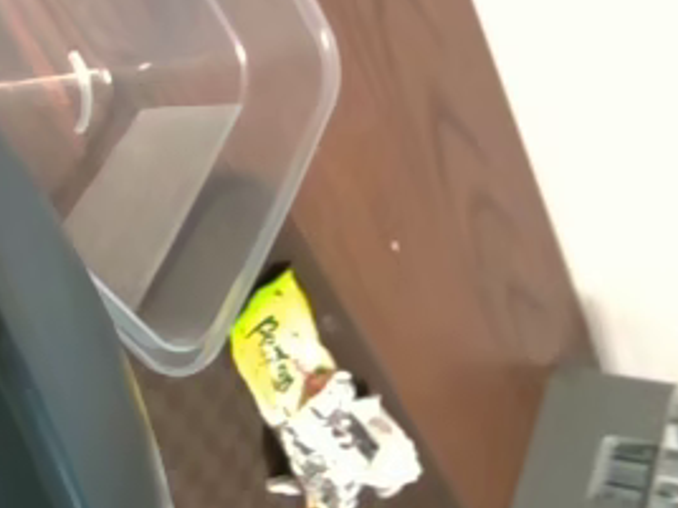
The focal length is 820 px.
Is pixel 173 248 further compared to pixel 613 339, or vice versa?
pixel 613 339

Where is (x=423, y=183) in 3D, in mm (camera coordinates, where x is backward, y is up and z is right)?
(-569, 46, 52)

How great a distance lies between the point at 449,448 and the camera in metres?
0.616

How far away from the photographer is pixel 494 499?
691 mm

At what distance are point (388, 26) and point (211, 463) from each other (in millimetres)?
289

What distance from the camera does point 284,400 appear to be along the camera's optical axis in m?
0.421

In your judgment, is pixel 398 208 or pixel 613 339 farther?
pixel 613 339

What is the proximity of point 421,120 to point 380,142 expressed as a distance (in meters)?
0.057

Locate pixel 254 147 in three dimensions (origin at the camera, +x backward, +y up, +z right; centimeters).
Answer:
(-27.7, 3.5, -2.9)

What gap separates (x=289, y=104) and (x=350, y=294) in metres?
0.223

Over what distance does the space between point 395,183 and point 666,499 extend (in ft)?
1.570

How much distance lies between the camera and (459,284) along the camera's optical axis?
0.621m

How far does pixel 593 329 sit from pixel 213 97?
685 millimetres

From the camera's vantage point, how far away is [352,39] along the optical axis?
1.598 feet

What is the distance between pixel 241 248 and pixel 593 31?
44.9cm

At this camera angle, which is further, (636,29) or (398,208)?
(636,29)

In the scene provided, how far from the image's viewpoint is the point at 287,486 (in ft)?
1.421

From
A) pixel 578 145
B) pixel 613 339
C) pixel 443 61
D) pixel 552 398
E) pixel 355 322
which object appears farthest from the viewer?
pixel 613 339

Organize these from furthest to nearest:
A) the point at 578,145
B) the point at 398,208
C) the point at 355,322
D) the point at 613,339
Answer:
the point at 613,339 > the point at 578,145 > the point at 398,208 > the point at 355,322

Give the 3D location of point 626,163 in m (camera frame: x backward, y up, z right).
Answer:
(-0.711, 0.071, 0.219)

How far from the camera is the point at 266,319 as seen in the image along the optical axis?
0.414m

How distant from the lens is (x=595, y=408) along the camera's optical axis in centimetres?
76.6

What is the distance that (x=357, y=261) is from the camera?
497 mm
